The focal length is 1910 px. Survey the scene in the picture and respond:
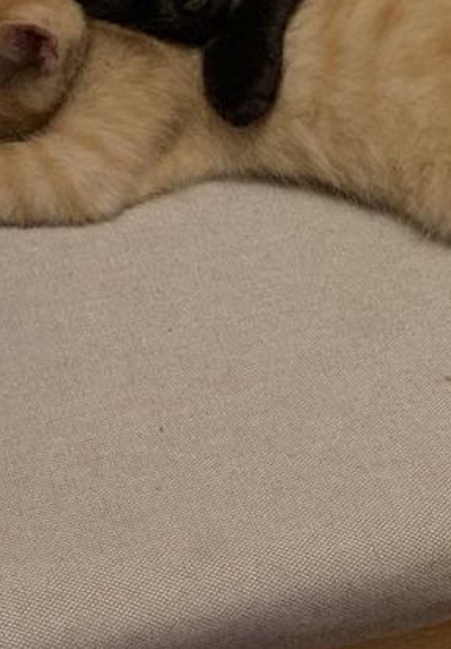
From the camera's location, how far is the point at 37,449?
0.84 m

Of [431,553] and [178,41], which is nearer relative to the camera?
[431,553]

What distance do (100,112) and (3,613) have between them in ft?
1.23

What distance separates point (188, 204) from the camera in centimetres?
99

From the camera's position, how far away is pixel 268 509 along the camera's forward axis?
0.81 meters

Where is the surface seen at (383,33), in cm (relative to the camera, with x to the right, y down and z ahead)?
(9, -16, 106)

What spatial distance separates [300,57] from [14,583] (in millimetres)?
415

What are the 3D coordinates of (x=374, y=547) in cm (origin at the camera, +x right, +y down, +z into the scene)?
(6, 9, 80)

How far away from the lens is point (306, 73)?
3.56 feet

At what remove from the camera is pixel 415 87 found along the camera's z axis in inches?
41.6

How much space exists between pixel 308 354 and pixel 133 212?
0.50 feet

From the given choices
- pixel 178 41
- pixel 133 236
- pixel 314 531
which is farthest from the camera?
pixel 178 41

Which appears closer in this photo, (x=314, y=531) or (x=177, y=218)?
(x=314, y=531)

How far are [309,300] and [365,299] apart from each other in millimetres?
26

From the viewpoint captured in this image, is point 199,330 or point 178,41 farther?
point 178,41

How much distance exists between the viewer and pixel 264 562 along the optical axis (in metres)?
0.80

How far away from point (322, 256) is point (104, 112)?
0.20 meters

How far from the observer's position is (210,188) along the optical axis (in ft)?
3.29

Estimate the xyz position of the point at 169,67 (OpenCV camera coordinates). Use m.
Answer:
(-0.03, -0.15, 1.15)

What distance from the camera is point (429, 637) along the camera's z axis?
871 mm

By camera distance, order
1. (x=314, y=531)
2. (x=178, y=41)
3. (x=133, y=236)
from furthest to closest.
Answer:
(x=178, y=41), (x=133, y=236), (x=314, y=531)

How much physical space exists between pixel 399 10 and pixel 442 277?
211 mm

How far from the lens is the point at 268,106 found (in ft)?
3.45
